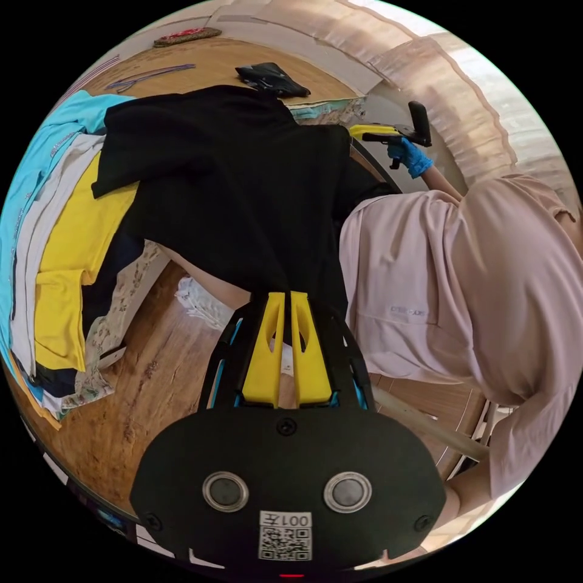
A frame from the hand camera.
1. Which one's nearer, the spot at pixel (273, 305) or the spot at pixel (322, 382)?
spot at pixel (322, 382)
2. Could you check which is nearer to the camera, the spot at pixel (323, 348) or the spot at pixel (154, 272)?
spot at pixel (323, 348)
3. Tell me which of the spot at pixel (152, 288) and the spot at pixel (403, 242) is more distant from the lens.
spot at pixel (152, 288)
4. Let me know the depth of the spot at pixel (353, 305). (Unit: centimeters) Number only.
25.0
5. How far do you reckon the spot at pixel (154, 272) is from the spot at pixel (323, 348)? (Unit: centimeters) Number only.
76.8
